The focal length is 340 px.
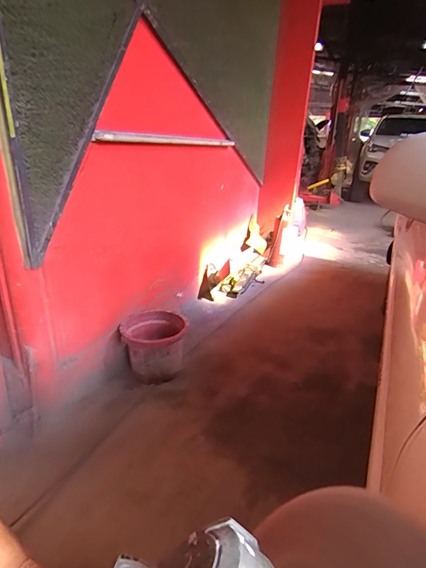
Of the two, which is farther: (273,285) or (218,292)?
(273,285)

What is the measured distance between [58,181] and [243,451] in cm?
104.0

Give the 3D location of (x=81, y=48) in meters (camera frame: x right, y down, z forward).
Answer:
(-0.360, -0.645, 0.931)

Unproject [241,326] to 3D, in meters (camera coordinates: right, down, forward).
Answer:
(0.158, 0.239, 1.906)

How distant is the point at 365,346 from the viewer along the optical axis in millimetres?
1830

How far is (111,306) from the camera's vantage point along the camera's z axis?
1319 millimetres

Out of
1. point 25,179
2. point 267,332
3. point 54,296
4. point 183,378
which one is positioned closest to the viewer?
point 25,179

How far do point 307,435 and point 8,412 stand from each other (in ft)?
3.381

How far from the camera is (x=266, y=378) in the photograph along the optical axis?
1514mm

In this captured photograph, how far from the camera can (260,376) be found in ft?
4.984

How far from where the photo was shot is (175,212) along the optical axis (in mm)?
1667

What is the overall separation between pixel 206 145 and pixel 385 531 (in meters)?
1.729

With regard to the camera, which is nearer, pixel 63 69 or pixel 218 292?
pixel 63 69

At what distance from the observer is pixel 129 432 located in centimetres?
115.9

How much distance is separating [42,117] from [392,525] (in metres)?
1.044

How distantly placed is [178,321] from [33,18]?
109.1 cm

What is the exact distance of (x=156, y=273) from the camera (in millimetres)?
1580

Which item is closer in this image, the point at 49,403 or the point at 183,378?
the point at 49,403

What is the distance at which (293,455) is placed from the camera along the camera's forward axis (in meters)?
1.146

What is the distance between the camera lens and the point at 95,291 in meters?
1.220

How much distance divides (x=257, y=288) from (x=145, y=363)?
127.0 cm

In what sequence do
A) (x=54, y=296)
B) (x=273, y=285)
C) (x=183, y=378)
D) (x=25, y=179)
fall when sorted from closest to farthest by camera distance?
(x=25, y=179), (x=54, y=296), (x=183, y=378), (x=273, y=285)

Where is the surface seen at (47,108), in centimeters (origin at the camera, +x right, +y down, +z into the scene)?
(-43.5, -46.2, 89.5)
